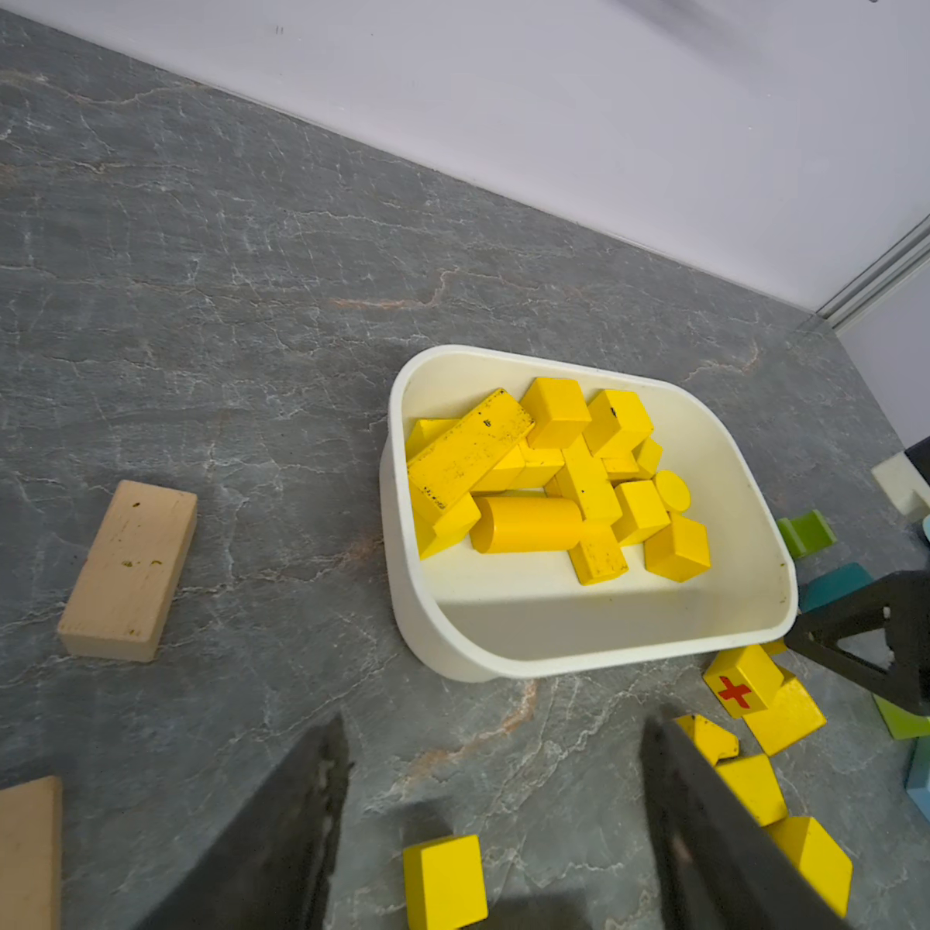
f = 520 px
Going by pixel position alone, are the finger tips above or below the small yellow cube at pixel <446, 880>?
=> Above.
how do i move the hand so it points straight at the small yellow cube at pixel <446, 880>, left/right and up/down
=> 1.4 centimeters left, 13.4 centimeters down.
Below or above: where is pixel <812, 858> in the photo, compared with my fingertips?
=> Below.
